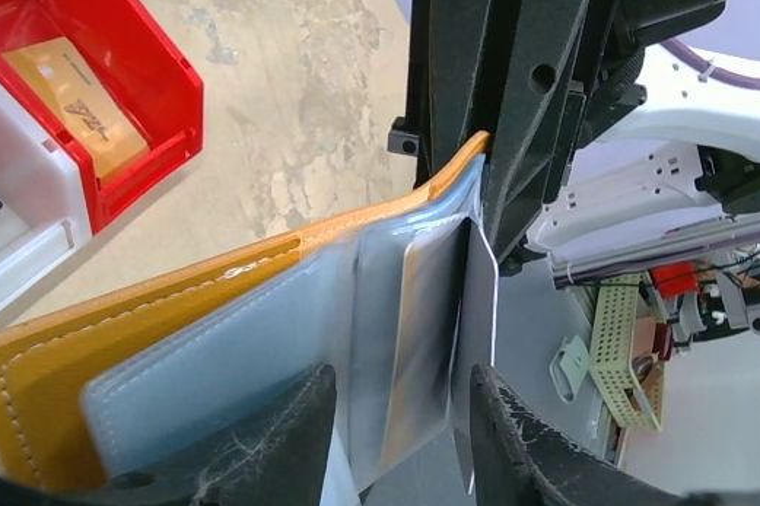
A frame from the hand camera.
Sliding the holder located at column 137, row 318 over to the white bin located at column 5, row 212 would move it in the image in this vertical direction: up.
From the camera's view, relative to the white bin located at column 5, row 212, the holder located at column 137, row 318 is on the right.
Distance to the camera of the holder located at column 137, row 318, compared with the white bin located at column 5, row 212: closer.
